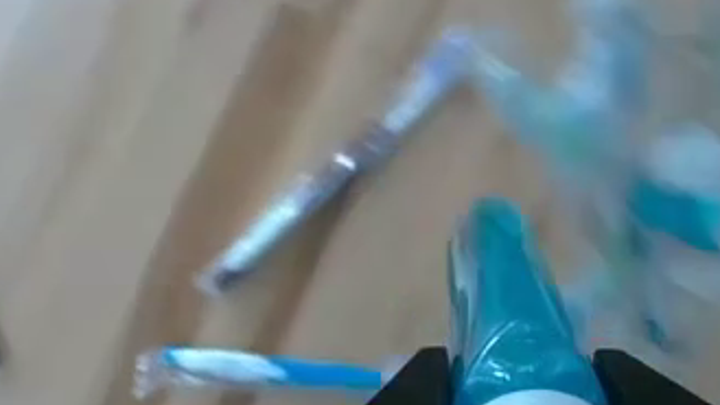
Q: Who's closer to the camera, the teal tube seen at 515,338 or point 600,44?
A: The teal tube seen at 515,338
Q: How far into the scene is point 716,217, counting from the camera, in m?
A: Approx. 0.339 meters
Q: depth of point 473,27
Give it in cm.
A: Approx. 38.3 centimeters
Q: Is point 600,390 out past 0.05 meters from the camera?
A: Yep
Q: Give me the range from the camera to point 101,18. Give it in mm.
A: Approx. 428 millimeters
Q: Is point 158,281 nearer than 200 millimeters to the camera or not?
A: Nope
